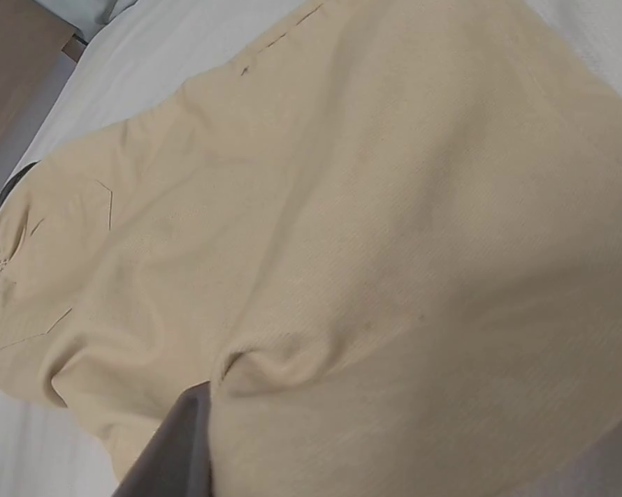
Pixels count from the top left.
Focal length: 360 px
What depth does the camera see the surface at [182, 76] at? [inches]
12.8 in
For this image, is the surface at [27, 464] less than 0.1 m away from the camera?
no
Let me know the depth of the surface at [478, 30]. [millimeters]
112 mm
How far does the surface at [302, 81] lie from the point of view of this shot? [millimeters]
179 mm
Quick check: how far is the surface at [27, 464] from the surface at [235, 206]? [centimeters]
24.9 cm
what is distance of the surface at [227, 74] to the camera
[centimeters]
22.0 cm
